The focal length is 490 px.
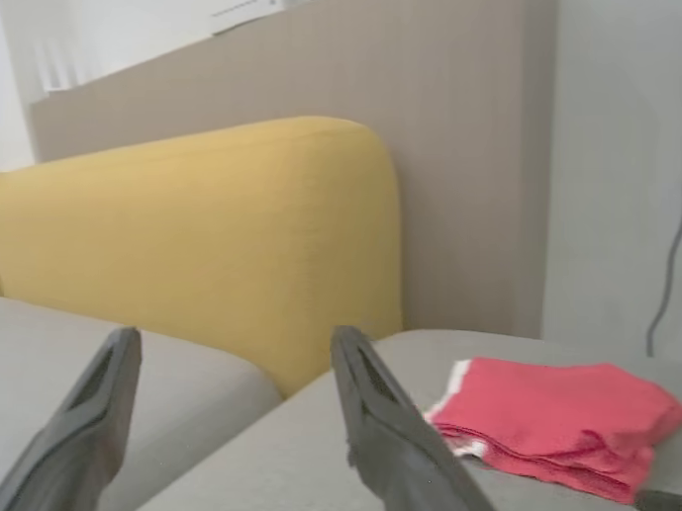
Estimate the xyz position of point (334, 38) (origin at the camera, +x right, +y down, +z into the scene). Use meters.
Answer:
(-0.017, -0.387, 0.922)

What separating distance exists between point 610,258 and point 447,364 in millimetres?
498

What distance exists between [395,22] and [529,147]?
0.967ft

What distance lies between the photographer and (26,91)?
5.054 ft

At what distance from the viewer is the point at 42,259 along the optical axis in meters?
1.089

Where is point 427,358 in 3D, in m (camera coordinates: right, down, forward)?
(0.105, 0.129, 0.626)

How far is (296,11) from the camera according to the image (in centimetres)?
95.0

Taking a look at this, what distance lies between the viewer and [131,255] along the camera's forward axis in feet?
2.897

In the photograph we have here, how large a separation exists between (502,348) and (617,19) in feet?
1.897

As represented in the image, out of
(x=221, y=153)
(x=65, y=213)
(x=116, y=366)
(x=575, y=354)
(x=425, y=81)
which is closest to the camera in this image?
(x=116, y=366)

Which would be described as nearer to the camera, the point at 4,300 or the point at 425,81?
the point at 425,81

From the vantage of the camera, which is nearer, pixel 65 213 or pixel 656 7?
pixel 656 7

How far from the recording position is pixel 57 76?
162.0 cm

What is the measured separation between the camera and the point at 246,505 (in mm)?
346

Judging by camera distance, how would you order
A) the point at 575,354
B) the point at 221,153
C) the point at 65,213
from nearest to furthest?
the point at 575,354 → the point at 221,153 → the point at 65,213

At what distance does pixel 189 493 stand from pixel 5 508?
0.365m

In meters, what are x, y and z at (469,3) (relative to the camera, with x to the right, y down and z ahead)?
(0.183, -0.370, 0.803)

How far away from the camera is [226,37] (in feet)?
3.429

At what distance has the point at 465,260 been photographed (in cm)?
89.3

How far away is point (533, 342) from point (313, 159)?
38.1 cm

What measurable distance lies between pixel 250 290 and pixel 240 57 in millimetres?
562

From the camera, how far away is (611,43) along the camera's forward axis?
891 millimetres

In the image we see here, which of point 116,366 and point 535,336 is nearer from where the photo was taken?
point 116,366
